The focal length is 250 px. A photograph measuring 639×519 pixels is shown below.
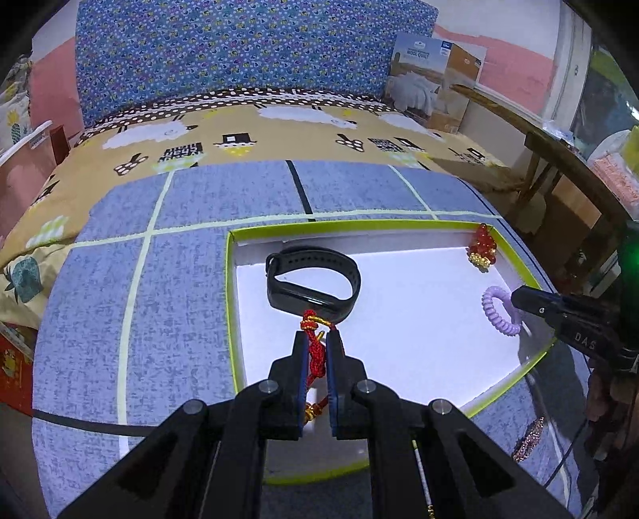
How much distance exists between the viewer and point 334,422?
0.065m

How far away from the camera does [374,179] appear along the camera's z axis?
11.82 inches

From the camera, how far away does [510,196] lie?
0.615 m

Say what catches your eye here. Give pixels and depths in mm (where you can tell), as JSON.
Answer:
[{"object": "white tray", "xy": [419, 319], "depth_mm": 171}, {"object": "wristband", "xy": [312, 280], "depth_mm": 180}, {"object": "blue mat", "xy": [180, 288], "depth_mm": 160}, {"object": "red cord bracelet", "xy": [316, 347]}]

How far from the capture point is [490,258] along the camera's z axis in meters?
0.211

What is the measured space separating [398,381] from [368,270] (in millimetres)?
91

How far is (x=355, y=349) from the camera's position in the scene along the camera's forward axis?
0.490ft

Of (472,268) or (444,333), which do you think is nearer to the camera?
(444,333)

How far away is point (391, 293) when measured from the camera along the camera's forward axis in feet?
0.601

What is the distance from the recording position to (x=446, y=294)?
19.2 cm

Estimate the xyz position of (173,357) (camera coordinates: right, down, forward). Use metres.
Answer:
(-0.088, 0.051, 0.127)

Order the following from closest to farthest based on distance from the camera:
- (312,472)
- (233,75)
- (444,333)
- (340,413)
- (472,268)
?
(340,413) < (312,472) < (444,333) < (472,268) < (233,75)

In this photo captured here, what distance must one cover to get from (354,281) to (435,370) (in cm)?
8.7

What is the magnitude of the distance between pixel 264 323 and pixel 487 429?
0.582ft

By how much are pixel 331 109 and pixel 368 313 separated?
1.009 metres

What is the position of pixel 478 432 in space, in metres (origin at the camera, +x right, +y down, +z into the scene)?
(0.046, 0.045, 0.047)

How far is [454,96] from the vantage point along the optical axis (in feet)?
2.818

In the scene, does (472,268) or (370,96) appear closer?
(472,268)
